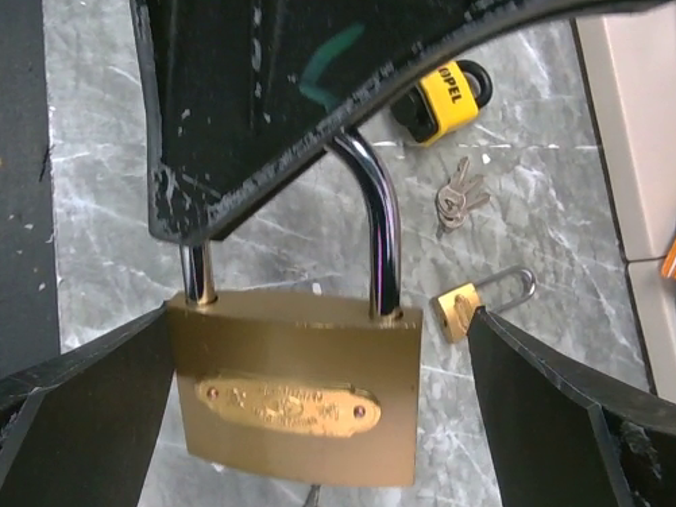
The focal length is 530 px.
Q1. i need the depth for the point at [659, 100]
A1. approx. 36.4 cm

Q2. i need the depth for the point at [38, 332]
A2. approx. 25.8 cm

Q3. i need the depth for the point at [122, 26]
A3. approx. 27.8 cm

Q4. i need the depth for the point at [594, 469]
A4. approx. 7.4 cm

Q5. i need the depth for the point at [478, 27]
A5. approx. 8.7 cm

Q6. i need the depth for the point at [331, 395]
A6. approx. 13.2 cm

